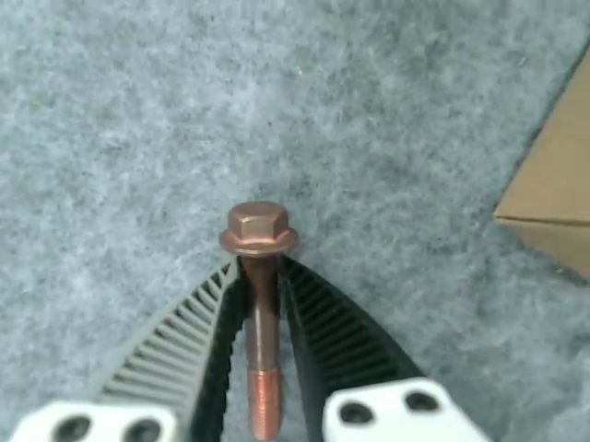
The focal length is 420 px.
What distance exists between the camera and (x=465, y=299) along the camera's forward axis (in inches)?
5.18

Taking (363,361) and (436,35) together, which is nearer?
(363,361)

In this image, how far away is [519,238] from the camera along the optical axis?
0.436ft

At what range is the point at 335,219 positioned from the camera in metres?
0.13

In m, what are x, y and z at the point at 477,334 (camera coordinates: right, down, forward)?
(0.058, 0.036, 0.132)

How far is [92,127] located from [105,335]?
0.06 meters

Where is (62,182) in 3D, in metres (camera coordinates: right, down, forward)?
(-0.065, -0.011, 0.117)

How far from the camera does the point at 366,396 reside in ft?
0.25

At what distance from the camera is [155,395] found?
3.09 inches

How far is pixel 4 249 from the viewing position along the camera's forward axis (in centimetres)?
11.5

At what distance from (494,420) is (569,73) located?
11.5cm

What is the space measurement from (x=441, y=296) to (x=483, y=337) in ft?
0.06

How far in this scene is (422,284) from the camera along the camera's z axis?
130 millimetres

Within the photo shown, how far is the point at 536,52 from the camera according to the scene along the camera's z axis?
0.437 ft

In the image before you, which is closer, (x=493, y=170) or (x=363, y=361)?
(x=363, y=361)

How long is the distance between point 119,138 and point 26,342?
0.206 feet

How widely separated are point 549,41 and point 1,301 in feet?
0.60

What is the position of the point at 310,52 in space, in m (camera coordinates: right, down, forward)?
(0.005, -0.051, 0.125)

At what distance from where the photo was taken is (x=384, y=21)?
0.13 meters

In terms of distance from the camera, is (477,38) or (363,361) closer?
(363,361)

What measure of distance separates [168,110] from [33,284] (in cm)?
6.2
